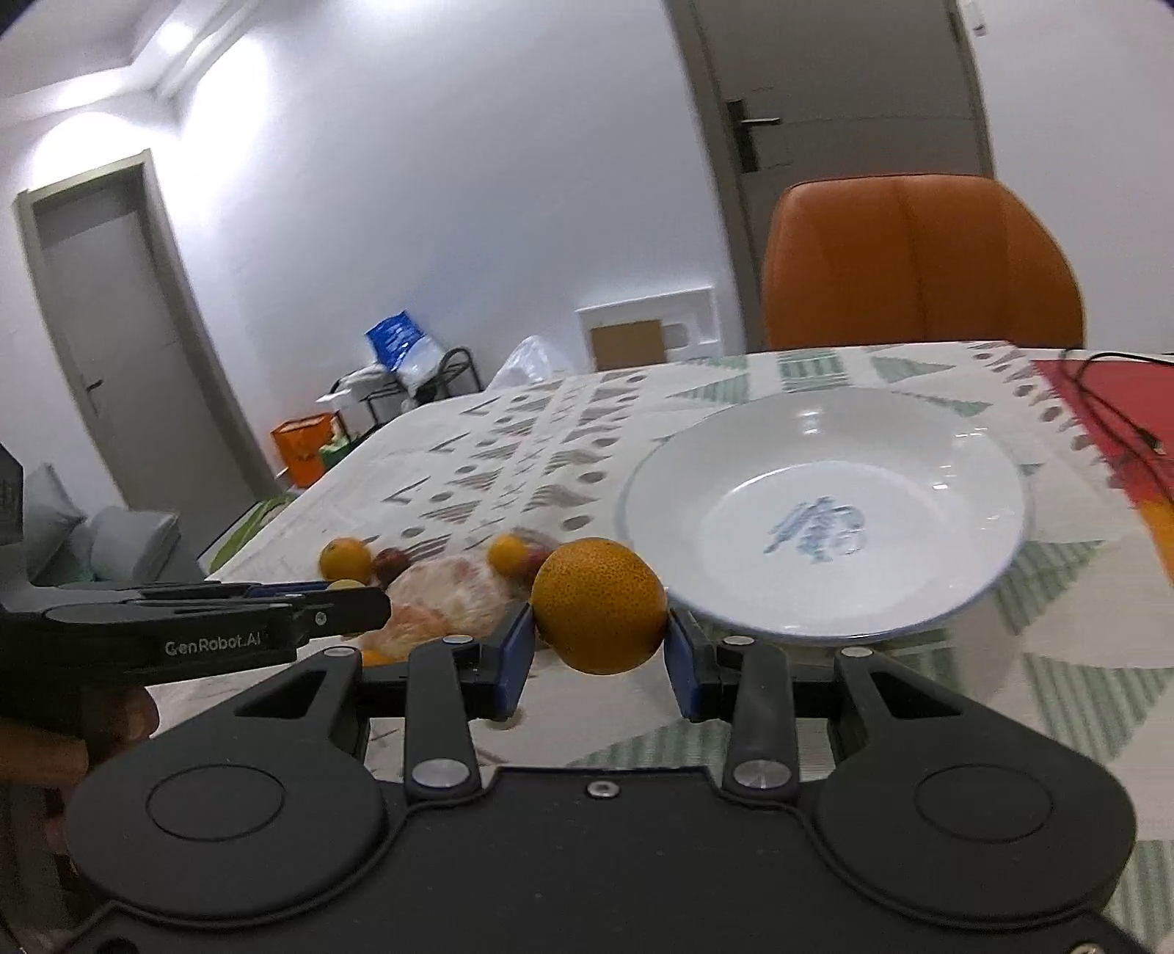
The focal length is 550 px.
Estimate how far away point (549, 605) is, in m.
0.127
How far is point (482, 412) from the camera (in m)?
0.568
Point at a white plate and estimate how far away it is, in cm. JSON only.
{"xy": [841, 514], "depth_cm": 27.7}
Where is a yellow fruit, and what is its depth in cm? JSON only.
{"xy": [601, 607], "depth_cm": 12.2}
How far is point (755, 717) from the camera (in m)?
0.070
